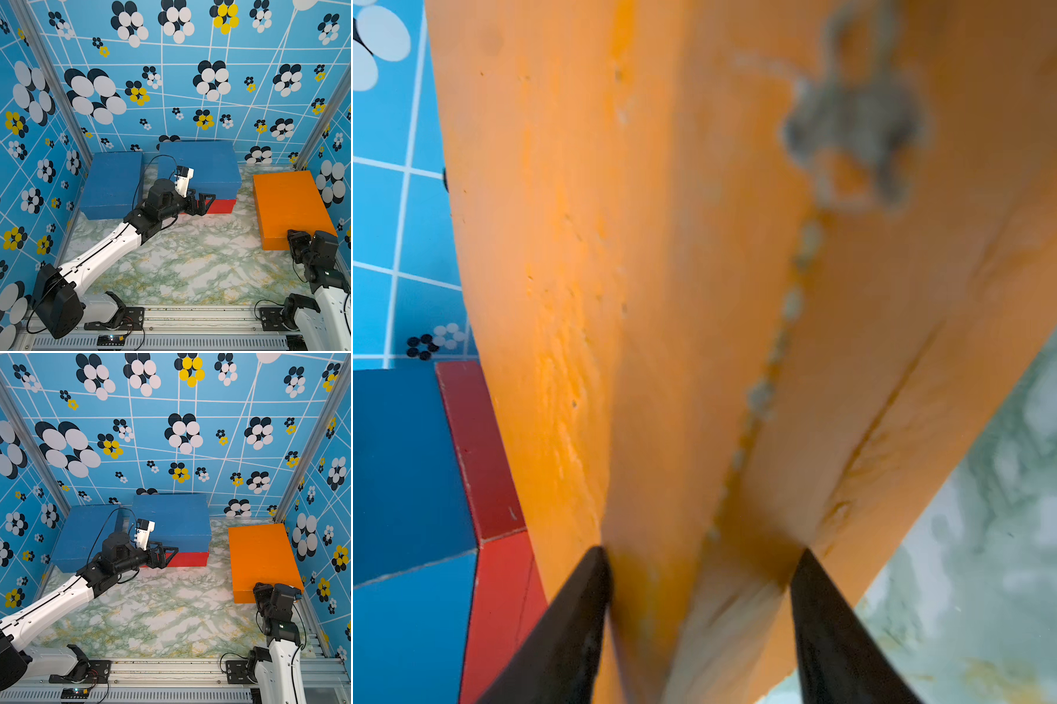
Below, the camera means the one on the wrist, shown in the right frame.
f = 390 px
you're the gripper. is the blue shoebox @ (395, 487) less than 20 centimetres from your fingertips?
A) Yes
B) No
B) No
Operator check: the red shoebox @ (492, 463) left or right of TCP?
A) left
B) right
A) left
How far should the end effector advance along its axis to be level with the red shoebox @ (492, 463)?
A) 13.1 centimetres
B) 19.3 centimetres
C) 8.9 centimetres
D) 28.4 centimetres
B) 19.3 centimetres
